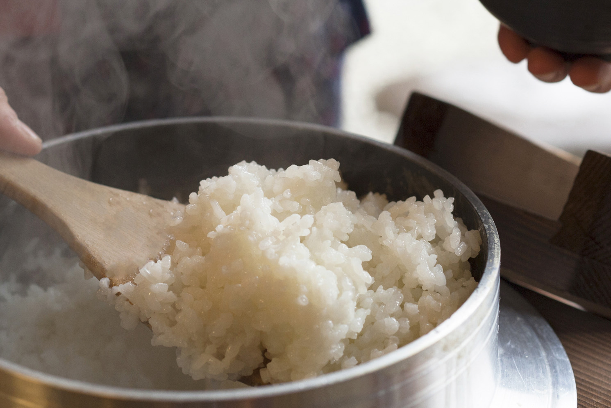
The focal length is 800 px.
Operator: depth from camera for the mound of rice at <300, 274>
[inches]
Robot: 11.2 inches
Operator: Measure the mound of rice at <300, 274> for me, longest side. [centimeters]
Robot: 14.3 centimeters
